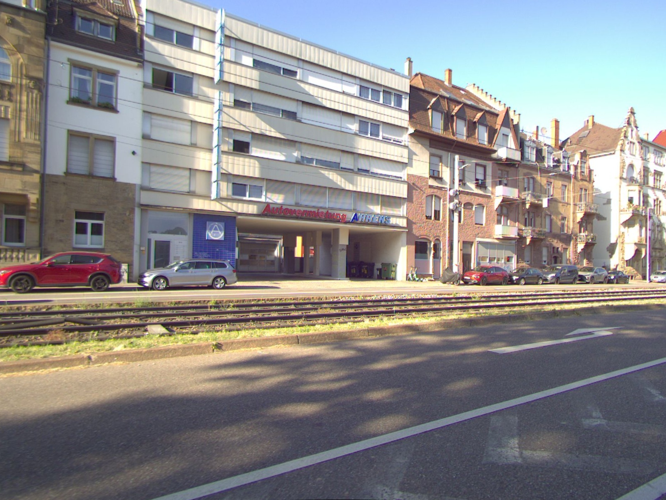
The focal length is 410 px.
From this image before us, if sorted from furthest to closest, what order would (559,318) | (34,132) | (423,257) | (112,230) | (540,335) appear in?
(423,257), (112,230), (34,132), (559,318), (540,335)

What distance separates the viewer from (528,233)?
40.7 m

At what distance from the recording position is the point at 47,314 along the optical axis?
34.6 ft

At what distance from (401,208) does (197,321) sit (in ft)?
84.8

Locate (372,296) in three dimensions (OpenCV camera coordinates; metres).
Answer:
(1.55, 1.77, 16.10)

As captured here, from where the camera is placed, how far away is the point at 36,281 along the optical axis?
674 inches

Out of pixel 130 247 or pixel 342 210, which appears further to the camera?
pixel 342 210

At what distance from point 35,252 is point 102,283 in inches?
208

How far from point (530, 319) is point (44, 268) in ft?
59.9

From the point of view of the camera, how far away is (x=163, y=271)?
1965cm

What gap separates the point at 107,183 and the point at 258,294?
40.4 ft

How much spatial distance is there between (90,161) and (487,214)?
3237 centimetres

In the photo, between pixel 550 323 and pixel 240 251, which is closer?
pixel 550 323

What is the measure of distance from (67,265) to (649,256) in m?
69.6

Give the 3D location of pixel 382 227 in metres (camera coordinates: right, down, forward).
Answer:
(4.07, -1.74, 33.60)

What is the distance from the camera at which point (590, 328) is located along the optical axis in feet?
27.8

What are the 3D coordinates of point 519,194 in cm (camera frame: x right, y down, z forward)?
(1900, -539, 4140)

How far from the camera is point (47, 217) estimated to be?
21013 millimetres

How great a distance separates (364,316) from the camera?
10.1 meters

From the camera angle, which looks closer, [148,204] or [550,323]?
[550,323]

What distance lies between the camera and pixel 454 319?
342 inches

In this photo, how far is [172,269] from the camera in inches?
781

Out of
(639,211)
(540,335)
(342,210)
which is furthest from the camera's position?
(639,211)
